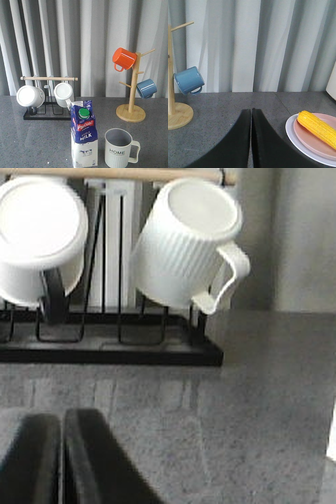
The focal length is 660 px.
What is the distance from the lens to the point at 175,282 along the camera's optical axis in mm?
597

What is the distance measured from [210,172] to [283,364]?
0.193m

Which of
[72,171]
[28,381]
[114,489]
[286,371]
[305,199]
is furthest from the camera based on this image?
[305,199]

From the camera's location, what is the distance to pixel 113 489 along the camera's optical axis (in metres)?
0.087

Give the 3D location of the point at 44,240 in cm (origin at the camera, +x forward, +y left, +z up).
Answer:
(51.4, 9.7, 7.5)

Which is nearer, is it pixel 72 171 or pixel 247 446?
pixel 247 446

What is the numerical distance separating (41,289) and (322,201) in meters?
0.436

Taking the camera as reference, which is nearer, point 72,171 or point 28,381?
point 28,381

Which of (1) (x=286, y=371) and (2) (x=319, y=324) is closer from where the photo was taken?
(1) (x=286, y=371)

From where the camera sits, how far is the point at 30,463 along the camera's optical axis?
94 millimetres

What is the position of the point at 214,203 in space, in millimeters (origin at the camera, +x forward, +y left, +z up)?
(579, -40, 114)

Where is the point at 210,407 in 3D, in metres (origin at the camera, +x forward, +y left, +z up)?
(0.536, -0.033, -0.055)

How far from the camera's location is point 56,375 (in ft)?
1.831

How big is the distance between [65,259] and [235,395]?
0.180 meters

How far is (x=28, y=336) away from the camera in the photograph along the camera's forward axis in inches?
25.47

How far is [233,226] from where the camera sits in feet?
1.861

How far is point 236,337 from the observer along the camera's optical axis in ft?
2.357

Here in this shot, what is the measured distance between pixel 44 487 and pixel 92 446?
0.042ft

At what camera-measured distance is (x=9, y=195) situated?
0.520 meters

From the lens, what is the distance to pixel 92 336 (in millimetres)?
665

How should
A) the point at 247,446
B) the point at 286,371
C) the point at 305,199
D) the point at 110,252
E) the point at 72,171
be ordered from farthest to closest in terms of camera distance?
the point at 305,199 > the point at 110,252 > the point at 286,371 > the point at 72,171 > the point at 247,446

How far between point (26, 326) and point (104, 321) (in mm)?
85

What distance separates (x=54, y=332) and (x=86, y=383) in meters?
0.128
